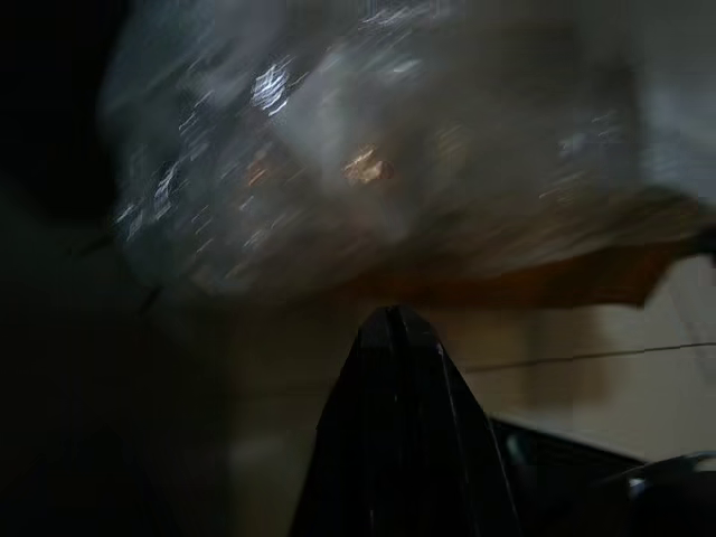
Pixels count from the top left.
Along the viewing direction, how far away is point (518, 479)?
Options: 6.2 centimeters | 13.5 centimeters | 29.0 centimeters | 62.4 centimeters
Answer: 62.4 centimeters
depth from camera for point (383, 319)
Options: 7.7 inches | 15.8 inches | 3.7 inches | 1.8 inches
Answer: 3.7 inches
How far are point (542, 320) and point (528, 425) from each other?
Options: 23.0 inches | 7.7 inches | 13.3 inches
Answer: 7.7 inches
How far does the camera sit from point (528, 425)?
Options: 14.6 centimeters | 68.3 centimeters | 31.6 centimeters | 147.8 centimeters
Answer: 68.3 centimeters
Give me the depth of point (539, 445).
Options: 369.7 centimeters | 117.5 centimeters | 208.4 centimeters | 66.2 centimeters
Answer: 66.2 centimeters
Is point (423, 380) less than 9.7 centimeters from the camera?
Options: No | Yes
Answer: Yes
